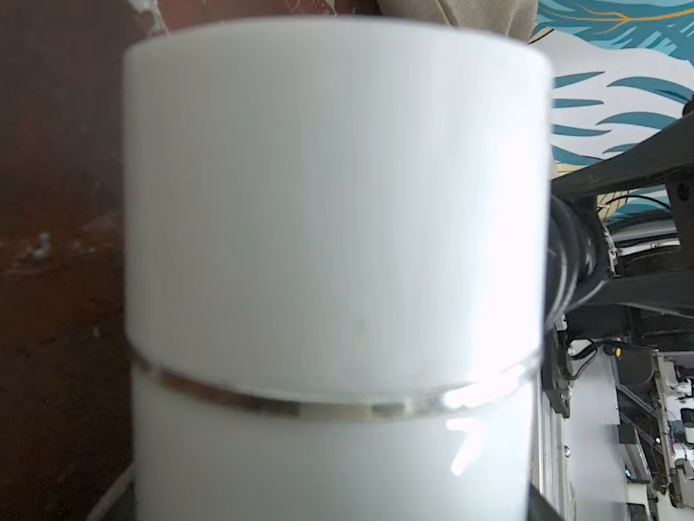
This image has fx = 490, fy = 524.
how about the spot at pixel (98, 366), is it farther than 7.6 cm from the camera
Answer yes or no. Yes
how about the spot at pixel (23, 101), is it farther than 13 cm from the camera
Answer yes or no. No
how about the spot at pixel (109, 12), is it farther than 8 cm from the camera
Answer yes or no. Yes
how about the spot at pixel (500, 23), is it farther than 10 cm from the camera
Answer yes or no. Yes
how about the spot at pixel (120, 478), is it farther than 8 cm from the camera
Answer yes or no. Yes
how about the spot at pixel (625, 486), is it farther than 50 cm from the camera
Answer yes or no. Yes
